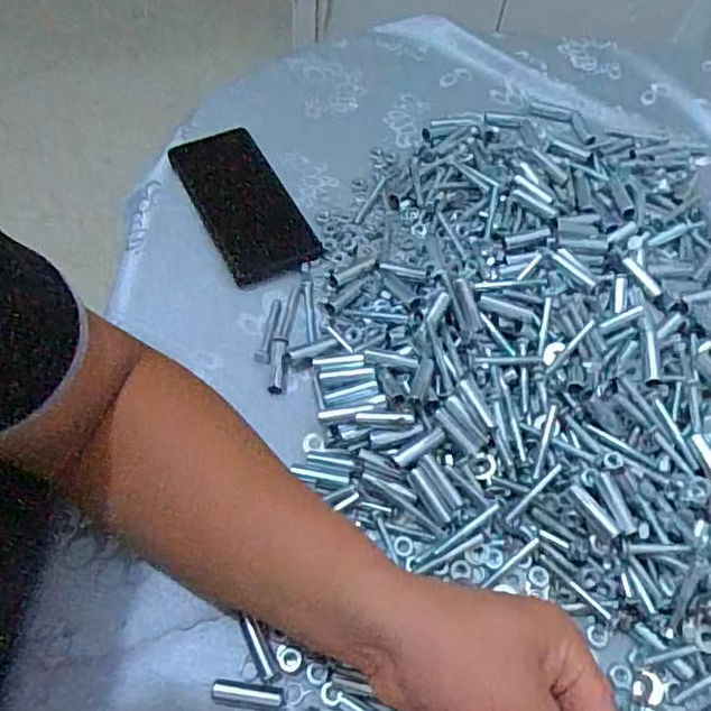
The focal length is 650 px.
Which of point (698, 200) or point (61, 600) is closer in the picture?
point (61, 600)

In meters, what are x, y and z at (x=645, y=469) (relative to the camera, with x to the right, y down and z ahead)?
(0.187, 0.073, 0.422)

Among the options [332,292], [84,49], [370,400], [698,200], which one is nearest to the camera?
[370,400]

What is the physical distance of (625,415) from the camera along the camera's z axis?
44.3 centimetres

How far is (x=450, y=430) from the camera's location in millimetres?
436

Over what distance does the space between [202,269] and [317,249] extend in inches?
3.70

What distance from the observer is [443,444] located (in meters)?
0.439

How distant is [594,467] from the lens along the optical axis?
0.422 meters

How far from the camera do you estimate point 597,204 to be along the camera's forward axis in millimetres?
549

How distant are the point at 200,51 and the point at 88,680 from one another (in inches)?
50.33

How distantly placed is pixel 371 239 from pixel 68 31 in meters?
1.054

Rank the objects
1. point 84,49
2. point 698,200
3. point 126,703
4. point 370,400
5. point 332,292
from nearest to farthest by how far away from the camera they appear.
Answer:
1. point 126,703
2. point 370,400
3. point 332,292
4. point 698,200
5. point 84,49

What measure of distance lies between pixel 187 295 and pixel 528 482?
289 mm

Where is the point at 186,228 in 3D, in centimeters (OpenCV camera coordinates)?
(-14.0, -10.6, 54.4)

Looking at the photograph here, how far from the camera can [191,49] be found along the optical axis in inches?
52.30

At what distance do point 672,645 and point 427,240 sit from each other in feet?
1.088

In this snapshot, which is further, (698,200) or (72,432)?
(698,200)

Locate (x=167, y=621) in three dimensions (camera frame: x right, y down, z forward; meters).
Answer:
(-0.110, 0.156, 0.384)

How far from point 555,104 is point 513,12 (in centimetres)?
81.3

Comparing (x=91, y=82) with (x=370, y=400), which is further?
(x=91, y=82)

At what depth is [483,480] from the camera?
1.410 feet

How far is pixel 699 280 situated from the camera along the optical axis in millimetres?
529

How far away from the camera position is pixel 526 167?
1.862 ft
